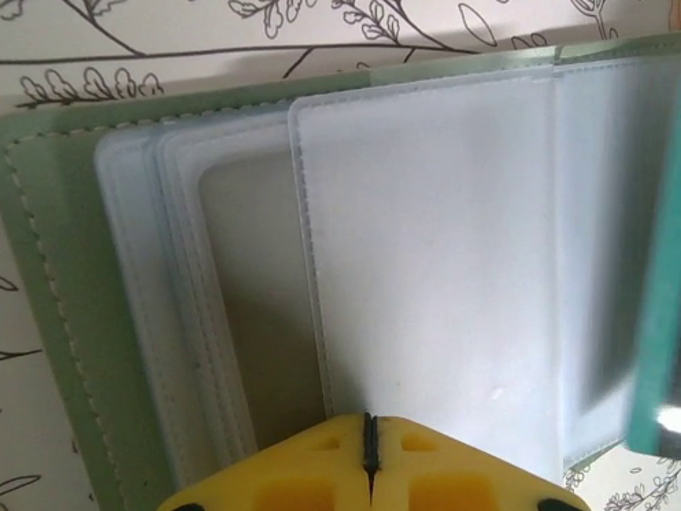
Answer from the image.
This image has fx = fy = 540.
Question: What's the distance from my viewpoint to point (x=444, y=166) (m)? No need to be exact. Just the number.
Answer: 0.10

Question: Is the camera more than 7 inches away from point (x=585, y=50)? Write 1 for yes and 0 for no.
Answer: 0

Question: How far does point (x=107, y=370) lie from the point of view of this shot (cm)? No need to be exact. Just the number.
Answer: 8

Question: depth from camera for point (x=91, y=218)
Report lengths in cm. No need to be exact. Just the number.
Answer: 8

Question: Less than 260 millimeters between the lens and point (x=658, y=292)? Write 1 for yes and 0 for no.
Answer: 1

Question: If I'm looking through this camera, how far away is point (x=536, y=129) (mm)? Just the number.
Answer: 106

